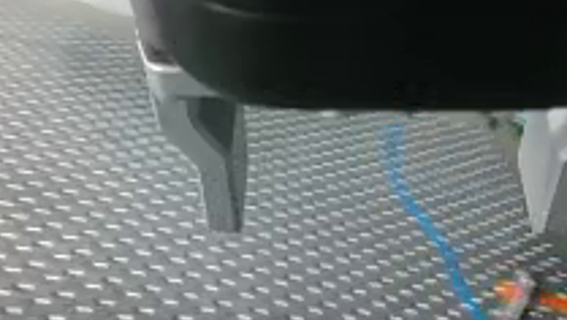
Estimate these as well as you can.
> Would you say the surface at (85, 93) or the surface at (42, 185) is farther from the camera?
surface at (85, 93)
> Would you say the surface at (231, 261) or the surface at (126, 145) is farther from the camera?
surface at (126, 145)
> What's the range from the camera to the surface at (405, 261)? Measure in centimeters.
53.9
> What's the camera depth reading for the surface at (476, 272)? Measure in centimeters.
55.1
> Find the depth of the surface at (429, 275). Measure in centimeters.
53.3
